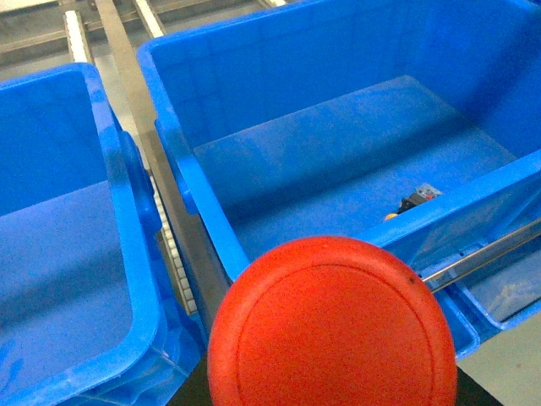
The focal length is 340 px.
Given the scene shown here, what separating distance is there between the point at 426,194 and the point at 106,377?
36.1cm

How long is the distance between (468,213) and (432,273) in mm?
105

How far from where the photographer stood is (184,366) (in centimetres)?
25.8

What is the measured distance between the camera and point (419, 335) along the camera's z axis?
6.8 cm

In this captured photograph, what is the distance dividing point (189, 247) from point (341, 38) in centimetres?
34.2

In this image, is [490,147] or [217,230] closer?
[217,230]

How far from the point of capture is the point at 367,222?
0.42 m

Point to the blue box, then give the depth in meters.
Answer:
[182, 173], 0.251 meters

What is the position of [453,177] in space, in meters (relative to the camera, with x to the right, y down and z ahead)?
(0.229, -0.046, 0.450)

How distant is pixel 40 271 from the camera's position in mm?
394

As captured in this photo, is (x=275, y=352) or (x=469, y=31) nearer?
(x=275, y=352)

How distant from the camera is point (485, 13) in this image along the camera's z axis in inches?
16.68

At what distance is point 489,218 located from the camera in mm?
324

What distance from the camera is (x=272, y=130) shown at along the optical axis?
1.663ft

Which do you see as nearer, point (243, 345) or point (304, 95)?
point (243, 345)

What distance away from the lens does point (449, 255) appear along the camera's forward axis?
1.212 feet

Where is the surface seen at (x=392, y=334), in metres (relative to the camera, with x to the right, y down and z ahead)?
(0.022, 0.024, 0.068)

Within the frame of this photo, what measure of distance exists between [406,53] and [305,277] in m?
0.57
